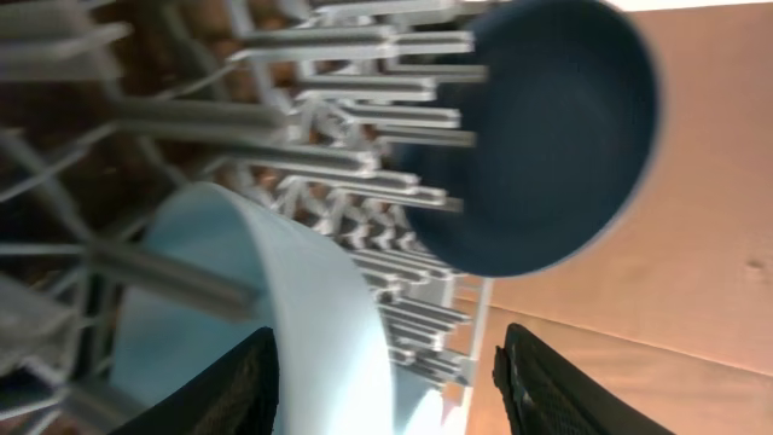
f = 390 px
Estimate the sideways and vertical offset of the dark blue bowl at pixel [545, 133] from the gripper's line of sight.
right by 11.8 cm; up by 0.7 cm
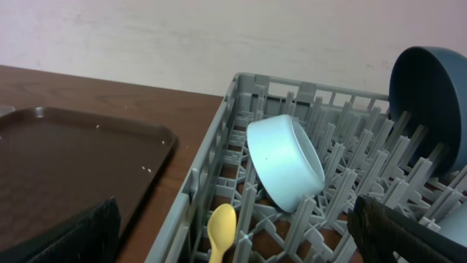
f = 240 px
Estimate the sideways and vertical offset of the yellow spoon at pixel [221, 233] from the gripper's line of sight.
left by 1.1 cm; down by 12.6 cm
